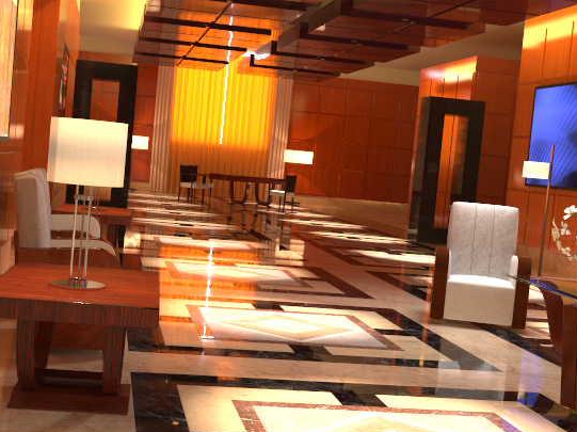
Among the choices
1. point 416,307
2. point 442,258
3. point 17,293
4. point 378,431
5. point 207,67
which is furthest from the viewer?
point 207,67

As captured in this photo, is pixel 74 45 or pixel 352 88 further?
pixel 352 88

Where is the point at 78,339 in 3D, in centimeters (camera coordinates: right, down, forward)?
(-115, 68, 514)

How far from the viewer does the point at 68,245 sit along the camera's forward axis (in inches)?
224

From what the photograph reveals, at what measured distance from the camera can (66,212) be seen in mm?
8614

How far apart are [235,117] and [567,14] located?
582 inches

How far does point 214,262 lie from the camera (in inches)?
406

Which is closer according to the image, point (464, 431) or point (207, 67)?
point (464, 431)

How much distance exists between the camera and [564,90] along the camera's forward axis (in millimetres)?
13046

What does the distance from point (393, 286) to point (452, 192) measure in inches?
288

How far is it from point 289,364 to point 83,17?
18.6 m

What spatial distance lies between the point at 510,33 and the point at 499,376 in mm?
14837

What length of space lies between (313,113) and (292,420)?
2354cm

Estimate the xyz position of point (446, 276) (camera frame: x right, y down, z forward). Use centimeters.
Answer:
(124, 48, 747)

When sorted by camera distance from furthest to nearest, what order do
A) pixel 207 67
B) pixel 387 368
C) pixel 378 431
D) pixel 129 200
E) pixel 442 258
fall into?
pixel 207 67 > pixel 129 200 > pixel 442 258 > pixel 387 368 > pixel 378 431

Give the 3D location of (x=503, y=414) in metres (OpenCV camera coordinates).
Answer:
(1.08, 1.00, 4.80)

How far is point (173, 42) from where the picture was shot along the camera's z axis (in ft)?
61.1

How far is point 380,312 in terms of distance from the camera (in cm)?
786

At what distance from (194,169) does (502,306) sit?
16882mm

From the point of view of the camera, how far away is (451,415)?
4.68m

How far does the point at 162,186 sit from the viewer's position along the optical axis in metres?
26.7

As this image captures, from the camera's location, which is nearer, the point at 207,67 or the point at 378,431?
the point at 378,431

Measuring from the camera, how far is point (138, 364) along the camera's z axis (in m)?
5.12
